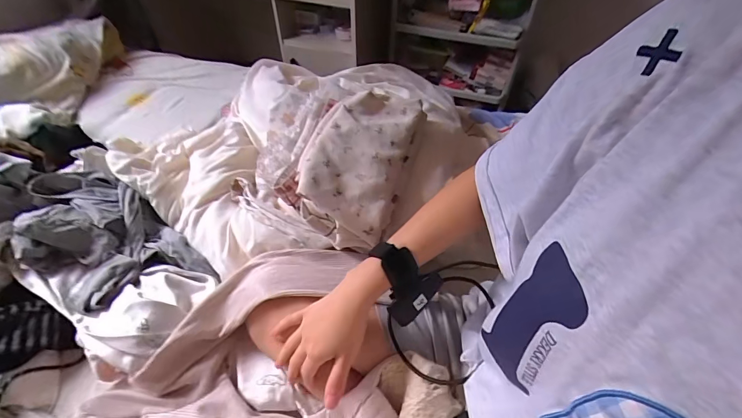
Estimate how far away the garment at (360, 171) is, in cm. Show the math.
Endpoints: (392, 94), (338, 248)
True size ≈ 26.4 cm
Size in pixels = √((392 - 338)² + (248 - 94)²) = 163 px
Focal length ≈ 370 px
Depth = focal length · true size / size in pixels = 370 · 26.4 / 163 = 59.9 cm
